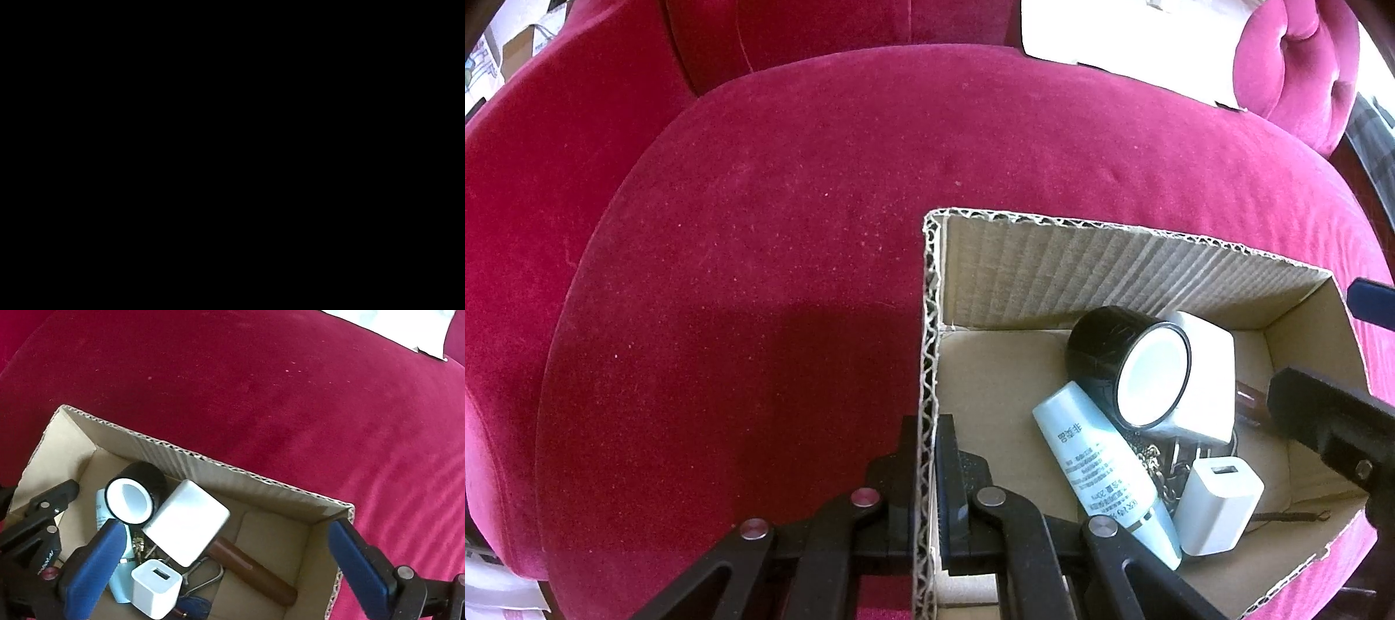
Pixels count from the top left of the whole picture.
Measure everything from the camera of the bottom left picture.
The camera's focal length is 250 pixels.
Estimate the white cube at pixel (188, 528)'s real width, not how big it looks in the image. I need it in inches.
Probably around 1.6 in.
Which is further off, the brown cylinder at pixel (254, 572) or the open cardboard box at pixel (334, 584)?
It would be the brown cylinder.
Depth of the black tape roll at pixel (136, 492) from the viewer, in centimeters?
That's 14.8 cm.
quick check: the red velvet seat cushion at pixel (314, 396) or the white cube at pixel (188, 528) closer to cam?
Closer: the white cube
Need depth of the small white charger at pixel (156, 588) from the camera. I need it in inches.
It's about 5.1 in away.
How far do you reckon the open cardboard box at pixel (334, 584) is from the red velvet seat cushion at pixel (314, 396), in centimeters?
It's about 17.3 cm.
